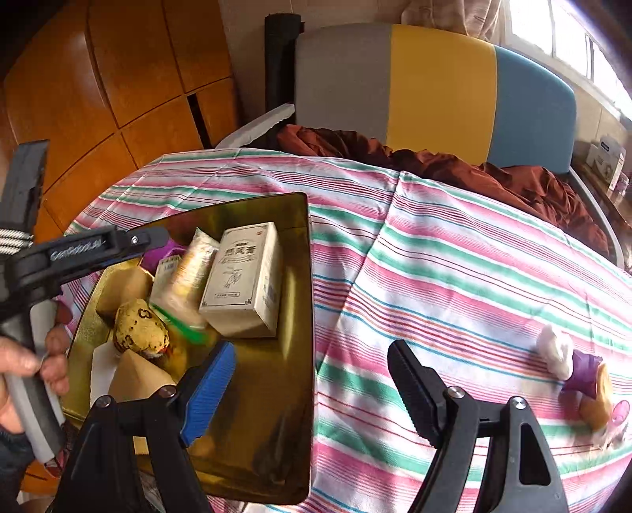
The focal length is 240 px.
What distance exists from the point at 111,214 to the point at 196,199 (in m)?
0.299

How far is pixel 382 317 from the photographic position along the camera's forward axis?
211 mm

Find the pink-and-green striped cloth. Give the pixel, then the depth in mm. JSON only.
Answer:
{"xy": [454, 276], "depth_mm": 226}

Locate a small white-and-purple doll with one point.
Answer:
[573, 367]

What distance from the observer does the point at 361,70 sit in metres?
0.610

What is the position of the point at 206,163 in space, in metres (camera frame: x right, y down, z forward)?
(-0.239, -0.257, 0.479)

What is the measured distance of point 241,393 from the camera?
183 mm

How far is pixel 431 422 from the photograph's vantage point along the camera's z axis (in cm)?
6.2

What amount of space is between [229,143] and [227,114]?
2.223ft

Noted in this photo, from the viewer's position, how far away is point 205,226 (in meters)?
0.287

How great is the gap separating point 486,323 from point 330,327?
0.157 meters

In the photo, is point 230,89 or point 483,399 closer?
point 483,399

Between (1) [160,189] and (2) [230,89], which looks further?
(2) [230,89]

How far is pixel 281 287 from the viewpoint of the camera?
0.235 metres

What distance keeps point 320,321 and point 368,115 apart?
2.697 feet

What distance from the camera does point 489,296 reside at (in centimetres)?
20.7

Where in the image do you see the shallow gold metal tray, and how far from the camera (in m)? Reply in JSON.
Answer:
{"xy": [300, 276], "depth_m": 0.242}

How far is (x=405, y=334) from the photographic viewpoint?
19.6 cm

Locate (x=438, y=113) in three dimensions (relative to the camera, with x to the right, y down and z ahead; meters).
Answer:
(0.428, -0.544, 0.595)

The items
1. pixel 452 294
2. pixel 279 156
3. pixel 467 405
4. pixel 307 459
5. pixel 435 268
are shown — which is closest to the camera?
pixel 467 405
